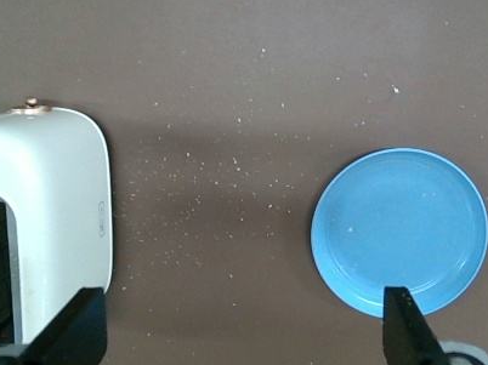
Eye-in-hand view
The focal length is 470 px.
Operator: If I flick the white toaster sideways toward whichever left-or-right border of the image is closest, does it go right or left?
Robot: Left
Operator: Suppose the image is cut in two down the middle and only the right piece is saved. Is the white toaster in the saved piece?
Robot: No
